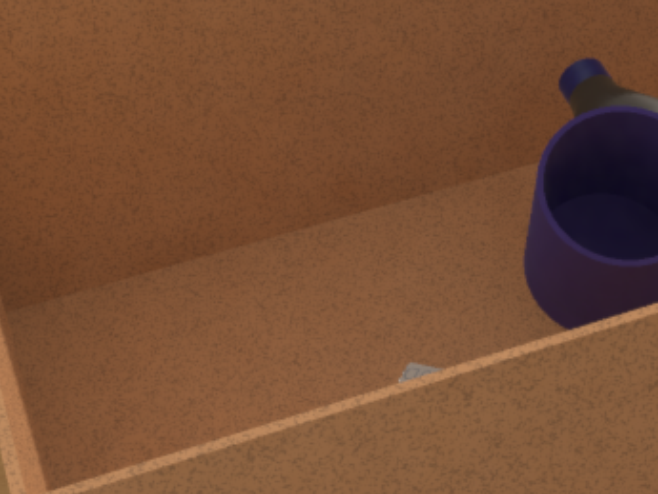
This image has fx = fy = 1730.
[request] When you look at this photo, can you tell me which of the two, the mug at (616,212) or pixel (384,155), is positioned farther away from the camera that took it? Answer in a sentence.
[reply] Of the mug at (616,212) and pixel (384,155), the more remote from the camera is pixel (384,155).
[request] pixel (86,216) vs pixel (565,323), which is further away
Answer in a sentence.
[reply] Between pixel (86,216) and pixel (565,323), the one lying at greater depth is pixel (86,216).
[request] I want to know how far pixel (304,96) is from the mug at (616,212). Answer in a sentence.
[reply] In the real scene, pixel (304,96) and the mug at (616,212) are separated by 24.7 cm, point to point.
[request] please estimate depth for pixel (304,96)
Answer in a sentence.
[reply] Judging by eye, pixel (304,96) is 105.2 cm from the camera.
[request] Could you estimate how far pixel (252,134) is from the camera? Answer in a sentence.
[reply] Pixel (252,134) has a depth from the camera of 105.7 cm.
